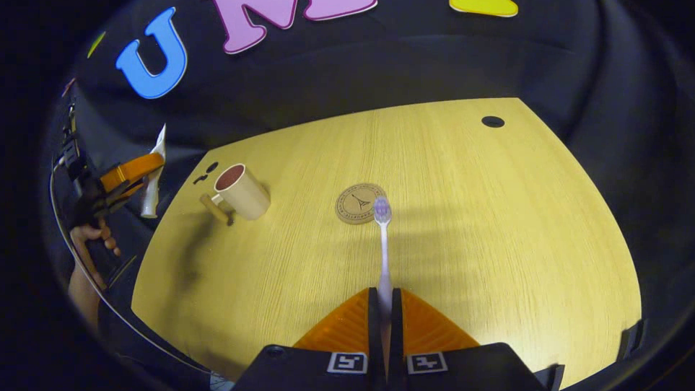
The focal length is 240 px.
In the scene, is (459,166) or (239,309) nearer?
(239,309)

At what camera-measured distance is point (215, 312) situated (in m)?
0.319

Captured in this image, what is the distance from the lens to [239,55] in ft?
1.392

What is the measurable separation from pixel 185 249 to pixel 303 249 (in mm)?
372

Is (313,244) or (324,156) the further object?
(324,156)

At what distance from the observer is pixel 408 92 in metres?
0.531

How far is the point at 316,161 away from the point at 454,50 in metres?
0.444

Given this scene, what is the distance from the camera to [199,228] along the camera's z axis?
50.3 centimetres

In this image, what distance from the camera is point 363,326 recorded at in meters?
0.097

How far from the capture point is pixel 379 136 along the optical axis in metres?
0.527

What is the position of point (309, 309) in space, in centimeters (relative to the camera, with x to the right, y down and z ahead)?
(-5.8, 17.9, 28.5)

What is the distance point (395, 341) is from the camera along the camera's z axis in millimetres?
81

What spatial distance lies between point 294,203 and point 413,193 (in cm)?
22.6

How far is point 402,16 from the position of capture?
33.5 cm

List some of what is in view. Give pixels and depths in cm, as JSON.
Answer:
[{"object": "cup", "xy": [242, 191], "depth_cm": 39.5}, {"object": "coaster", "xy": [359, 203], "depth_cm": 39.6}, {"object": "desk", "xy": [491, 229], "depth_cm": 28.3}]

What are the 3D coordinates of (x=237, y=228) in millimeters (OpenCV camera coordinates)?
(-234, 78, 449)

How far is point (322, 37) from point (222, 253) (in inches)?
22.04

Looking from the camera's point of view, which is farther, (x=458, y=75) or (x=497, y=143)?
(x=458, y=75)
